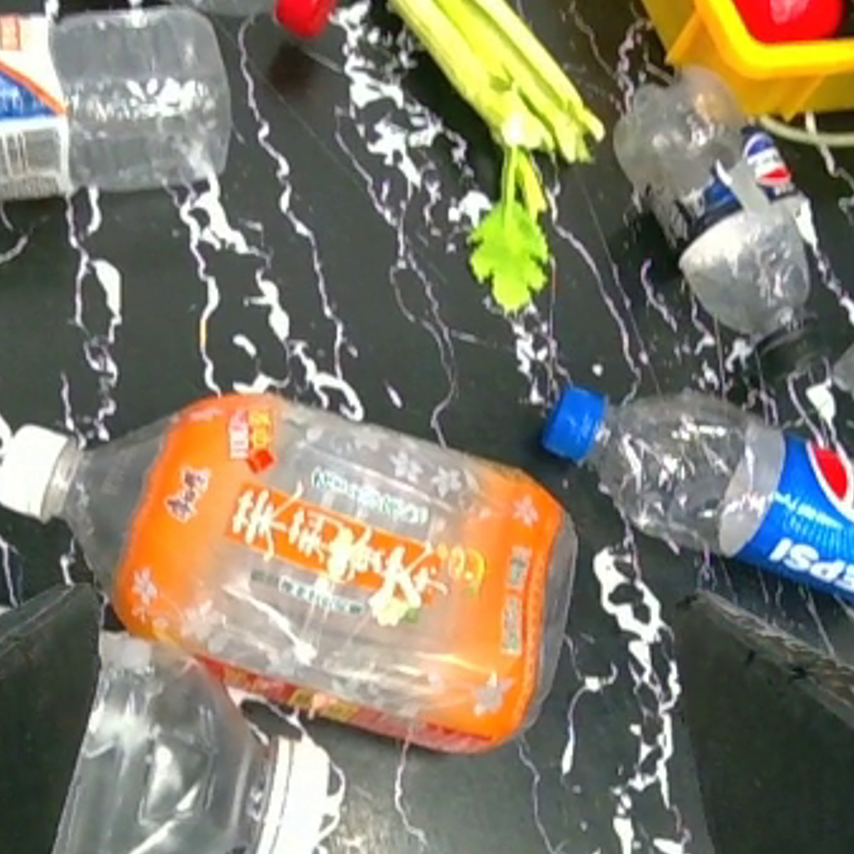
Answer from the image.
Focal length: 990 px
If this photo were mirrored left-to-right, would the blue-labelled bottle at pixel 698,472 appear on the right or left of the orange bottle at pixel 366,573?
left
If the orange bottle at pixel 366,573 slides left in the image, does the sideways gap between it and the blue-labelled bottle at pixel 698,472 get smaller?
no
